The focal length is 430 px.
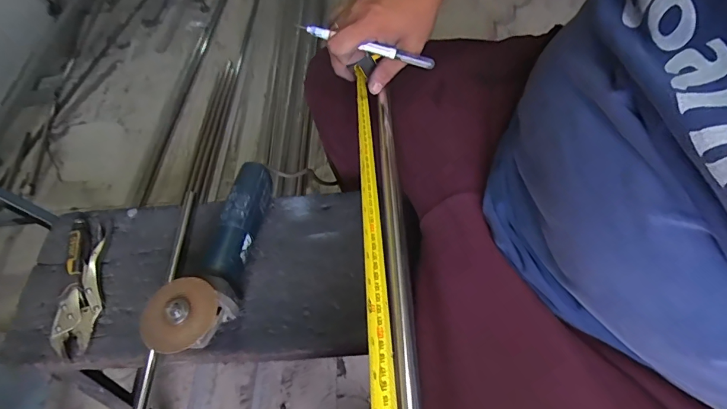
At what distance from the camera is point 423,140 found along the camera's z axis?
0.481 m

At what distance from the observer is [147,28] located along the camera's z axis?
5.322 ft

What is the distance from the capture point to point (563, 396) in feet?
1.007

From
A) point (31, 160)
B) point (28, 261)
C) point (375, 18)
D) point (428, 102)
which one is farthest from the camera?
point (31, 160)

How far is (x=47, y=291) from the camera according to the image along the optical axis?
627 mm

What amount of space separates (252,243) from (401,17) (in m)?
0.363

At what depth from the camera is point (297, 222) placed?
0.662 metres

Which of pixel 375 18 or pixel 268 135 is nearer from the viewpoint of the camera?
pixel 375 18

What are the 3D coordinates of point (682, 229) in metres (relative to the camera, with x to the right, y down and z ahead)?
(0.175, 0.014, 0.234)

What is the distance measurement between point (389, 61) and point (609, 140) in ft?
0.945

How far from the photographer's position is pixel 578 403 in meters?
0.303

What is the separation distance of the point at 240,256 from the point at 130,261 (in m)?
0.192

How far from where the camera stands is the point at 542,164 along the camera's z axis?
1.017 ft

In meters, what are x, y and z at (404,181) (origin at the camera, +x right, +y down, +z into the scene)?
(0.044, -0.024, 0.457)

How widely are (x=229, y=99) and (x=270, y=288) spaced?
933 millimetres

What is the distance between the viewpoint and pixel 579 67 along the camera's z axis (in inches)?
11.75

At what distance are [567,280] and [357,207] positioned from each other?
37.2 cm

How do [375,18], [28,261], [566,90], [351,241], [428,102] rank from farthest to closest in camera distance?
[28,261] > [351,241] > [428,102] > [375,18] > [566,90]

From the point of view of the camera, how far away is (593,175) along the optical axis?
0.877 feet

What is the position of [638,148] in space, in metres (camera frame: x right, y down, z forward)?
(0.163, -0.033, 0.252)

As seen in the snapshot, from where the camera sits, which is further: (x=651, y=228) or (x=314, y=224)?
(x=314, y=224)

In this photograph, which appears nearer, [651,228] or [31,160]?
[651,228]

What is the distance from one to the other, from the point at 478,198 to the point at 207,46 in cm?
136.2
